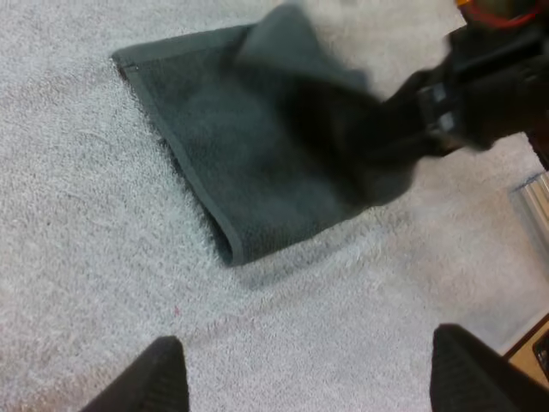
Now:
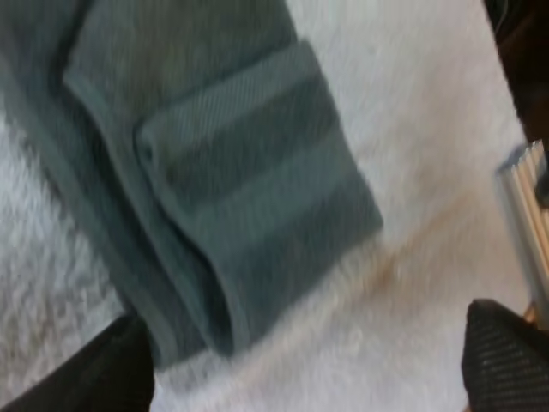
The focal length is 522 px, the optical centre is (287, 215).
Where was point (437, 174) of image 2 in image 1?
[449, 186]
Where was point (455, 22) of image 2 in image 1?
hidden
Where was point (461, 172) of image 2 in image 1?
[474, 187]
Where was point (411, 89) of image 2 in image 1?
hidden
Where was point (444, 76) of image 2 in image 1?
hidden
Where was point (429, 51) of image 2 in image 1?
hidden
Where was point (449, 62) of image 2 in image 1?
hidden
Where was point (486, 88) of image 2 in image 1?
hidden
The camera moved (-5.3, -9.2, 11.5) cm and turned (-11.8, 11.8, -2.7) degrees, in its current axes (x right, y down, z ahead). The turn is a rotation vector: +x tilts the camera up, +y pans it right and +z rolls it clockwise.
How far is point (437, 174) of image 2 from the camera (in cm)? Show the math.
Match in image 1: (449, 186)
Lens distortion: small
Without the rotation = (449, 186) rotated by (11.8, -11.8, 2.7) degrees = (343, 84)
Disparity in x = 343 − 437 = -94 px
Pixels from centre = 343 − 287 = 56 px
Depth = (focal length × move right − pixels from centre × move ahead) / disparity = (522 × (-5.3) − 56 × 11.5) / (-94) = (-2766.6 − 644) / (-94) = -3410.6 / (-94) = 36.3 cm
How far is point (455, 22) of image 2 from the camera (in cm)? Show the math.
Match in image 1: hidden, so can't triangulate
Estimated depth ≈ 40.6 cm
